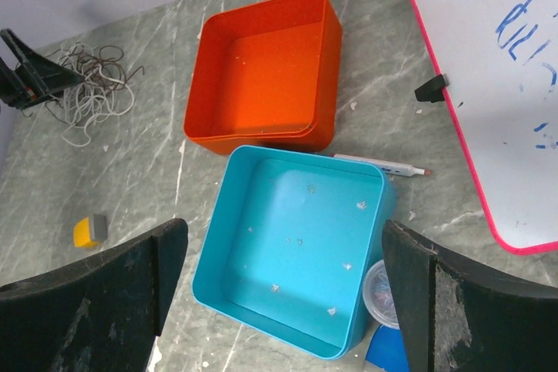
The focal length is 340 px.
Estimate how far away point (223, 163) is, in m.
0.47
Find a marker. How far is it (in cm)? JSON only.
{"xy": [398, 167], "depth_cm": 35.3}
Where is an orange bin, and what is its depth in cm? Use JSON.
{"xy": [262, 98], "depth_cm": 45.9}
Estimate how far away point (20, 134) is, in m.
0.71
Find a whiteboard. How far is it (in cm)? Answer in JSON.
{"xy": [524, 54], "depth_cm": 24.8}
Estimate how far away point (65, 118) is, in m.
0.66
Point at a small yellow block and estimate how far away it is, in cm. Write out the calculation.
Location: (91, 229)
Edge pixels: (74, 230), (106, 230)
Apparent size = 106 - 74 = 32 px
Actual size ~ 5.2 cm
Distance from the camera = focal length * actual size / apparent size = 340 * 5.2 / 32 = 55.2 cm
